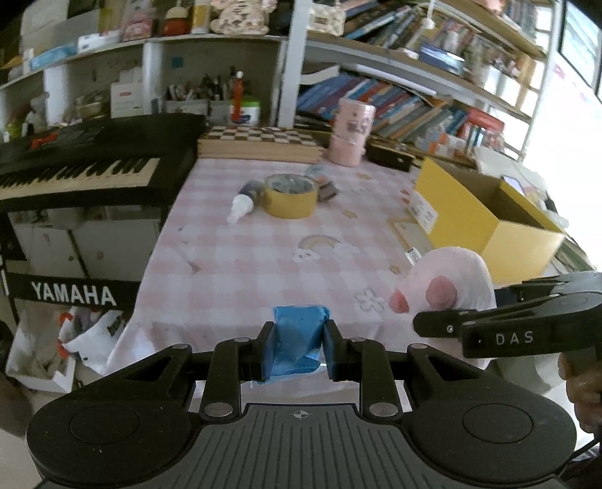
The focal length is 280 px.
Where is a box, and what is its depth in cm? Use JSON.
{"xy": [126, 96], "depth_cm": 63.4}
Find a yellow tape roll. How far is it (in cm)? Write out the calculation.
Location: (278, 204)
Endpoints: (264, 194), (316, 199)
Apparent span = √((316 − 264)² + (199 − 194)²) = 52 px
Real span ≈ 8.3 cm
Depth = focal length × real span / apparent span = 280 × 8.3 / 52 = 44.7 cm
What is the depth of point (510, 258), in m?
0.355
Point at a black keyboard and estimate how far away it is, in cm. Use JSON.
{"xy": [139, 160], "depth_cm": 51.1}
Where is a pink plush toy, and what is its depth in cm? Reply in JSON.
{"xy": [450, 277], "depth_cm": 17.2}
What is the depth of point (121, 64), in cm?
68.8
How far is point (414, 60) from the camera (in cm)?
63.0
